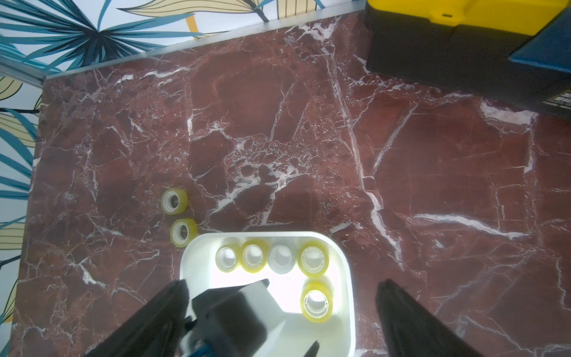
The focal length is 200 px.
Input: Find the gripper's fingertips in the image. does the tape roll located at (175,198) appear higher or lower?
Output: higher
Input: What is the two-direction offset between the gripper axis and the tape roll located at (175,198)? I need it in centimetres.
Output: left by 20.9 cm / down by 12.7 cm
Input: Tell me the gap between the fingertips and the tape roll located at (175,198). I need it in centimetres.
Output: approximately 36.4 cm
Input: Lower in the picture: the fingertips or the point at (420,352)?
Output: the point at (420,352)
